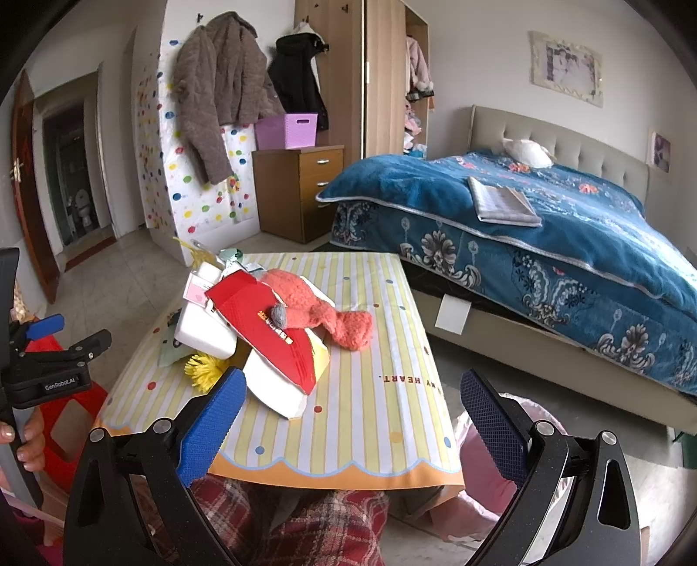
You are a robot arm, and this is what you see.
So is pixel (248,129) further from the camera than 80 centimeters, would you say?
yes
